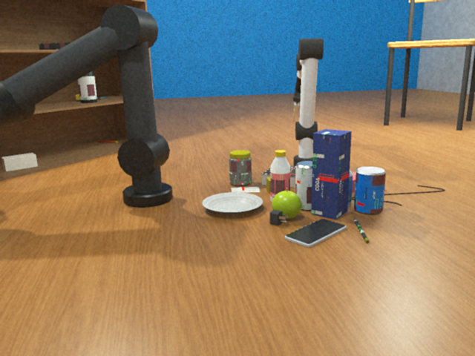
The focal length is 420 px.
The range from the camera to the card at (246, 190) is 51 inches.
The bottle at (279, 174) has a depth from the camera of 46 inches.
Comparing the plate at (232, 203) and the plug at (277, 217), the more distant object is the plate.
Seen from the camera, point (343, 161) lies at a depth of 41 inches.
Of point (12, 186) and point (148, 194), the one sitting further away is point (12, 186).
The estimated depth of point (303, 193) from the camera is 43 inches.
